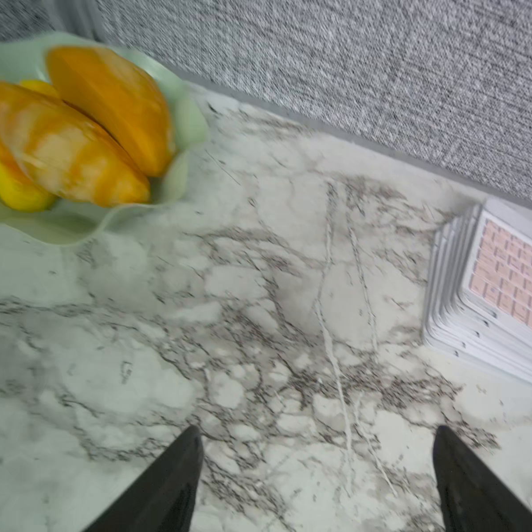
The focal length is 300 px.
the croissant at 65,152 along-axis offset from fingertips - 17.2 cm.
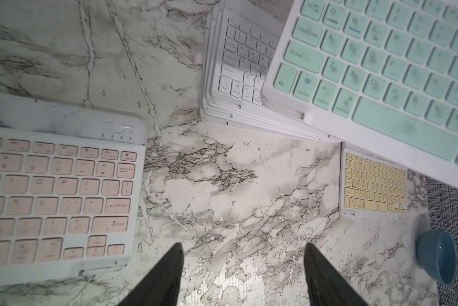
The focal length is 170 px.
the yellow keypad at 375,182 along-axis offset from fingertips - 25.1 cm.
